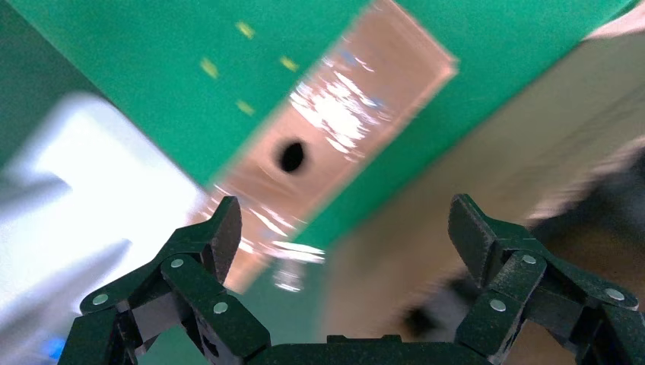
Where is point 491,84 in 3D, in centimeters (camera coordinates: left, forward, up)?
(-15.8, 31.3, 9.7)

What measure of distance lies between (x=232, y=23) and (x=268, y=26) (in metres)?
0.035

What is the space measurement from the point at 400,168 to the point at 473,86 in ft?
0.349

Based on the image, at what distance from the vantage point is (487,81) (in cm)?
31.3

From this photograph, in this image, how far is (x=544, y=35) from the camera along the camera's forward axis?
0.291 meters

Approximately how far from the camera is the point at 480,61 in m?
0.307

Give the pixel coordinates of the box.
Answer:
[335, 137]

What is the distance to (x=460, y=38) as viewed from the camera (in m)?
0.303

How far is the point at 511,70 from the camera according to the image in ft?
1.002

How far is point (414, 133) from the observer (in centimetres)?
34.1

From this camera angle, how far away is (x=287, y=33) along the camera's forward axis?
31.0 cm

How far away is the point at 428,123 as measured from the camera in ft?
1.101

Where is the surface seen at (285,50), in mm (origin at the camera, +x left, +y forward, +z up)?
(37, 317, 130)

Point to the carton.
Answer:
(487, 153)
